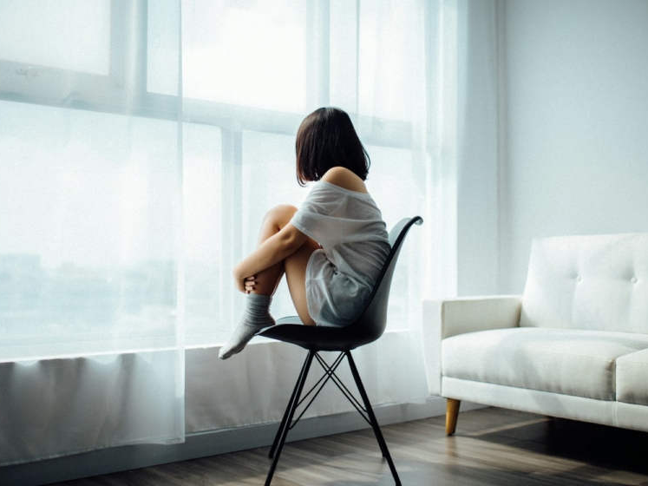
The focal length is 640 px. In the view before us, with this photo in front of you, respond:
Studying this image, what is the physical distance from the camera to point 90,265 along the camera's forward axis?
7.02 ft

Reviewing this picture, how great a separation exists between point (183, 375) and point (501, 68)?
2460 mm

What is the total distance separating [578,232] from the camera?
3.17 metres

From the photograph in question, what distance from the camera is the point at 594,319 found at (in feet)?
8.69

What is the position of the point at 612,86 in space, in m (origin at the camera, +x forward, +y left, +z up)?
(3.05, -1.37, 0.75)

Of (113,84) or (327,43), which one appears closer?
(113,84)

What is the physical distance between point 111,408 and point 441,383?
1284mm

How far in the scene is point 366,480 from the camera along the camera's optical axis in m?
2.05

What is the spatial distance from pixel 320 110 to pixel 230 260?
720 mm

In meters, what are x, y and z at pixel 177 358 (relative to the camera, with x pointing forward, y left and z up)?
(2.26, 0.51, -0.40)

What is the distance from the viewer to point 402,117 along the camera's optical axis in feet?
10.0

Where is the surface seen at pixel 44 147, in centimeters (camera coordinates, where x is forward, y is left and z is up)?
(207, 89, 30)

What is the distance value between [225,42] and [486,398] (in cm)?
171

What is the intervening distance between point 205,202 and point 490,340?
3.95 feet

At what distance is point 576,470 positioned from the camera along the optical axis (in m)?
2.13

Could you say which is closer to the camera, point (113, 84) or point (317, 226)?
point (317, 226)

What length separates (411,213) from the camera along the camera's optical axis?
3.04m

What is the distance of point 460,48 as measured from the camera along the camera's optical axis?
132 inches

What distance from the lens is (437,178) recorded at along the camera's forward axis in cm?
318

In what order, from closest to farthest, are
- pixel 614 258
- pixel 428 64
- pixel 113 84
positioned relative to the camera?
pixel 113 84 < pixel 614 258 < pixel 428 64

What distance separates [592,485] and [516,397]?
44 cm

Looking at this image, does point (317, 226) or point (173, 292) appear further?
point (173, 292)

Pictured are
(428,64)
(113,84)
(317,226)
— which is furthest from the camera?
(428,64)
